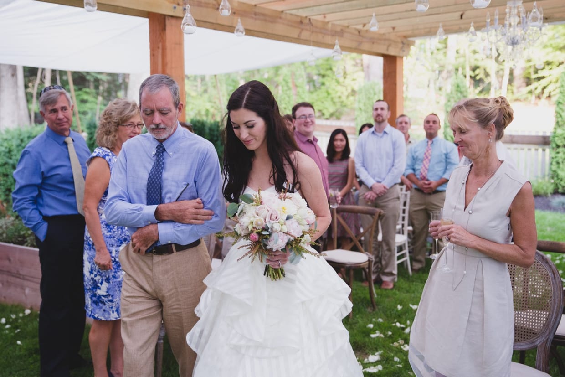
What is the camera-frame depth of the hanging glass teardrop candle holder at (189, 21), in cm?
448.4
